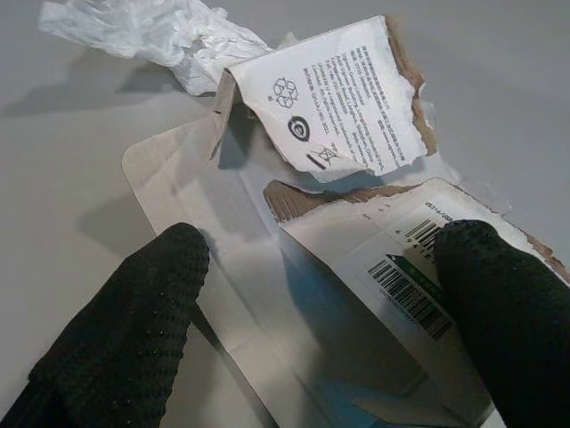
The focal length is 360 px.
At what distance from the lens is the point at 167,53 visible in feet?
0.455

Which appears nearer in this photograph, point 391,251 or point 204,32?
point 391,251

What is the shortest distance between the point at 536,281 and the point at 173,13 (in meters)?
0.146

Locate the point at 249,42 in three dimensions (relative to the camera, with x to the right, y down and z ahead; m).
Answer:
(-0.017, -0.075, 0.156)

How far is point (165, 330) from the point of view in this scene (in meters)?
0.071

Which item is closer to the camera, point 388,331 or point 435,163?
point 388,331

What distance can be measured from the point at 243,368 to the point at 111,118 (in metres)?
0.101

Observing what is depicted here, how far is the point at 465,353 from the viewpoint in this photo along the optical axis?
0.084 metres

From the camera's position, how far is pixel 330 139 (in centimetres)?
12.1

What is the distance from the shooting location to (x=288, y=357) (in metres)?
0.099

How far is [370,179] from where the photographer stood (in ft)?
0.437

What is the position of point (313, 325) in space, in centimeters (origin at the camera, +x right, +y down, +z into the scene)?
(0.7, 3.1, 10.2)

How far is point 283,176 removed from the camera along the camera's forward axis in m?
0.125

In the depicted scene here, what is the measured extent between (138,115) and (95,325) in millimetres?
97

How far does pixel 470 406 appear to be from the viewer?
0.260ft

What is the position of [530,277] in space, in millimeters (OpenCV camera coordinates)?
(46, 12, 68)

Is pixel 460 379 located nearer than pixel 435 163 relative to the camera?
Yes

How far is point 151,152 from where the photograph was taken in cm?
12.4

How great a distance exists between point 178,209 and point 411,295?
0.074 meters

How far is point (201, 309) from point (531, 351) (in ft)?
0.264
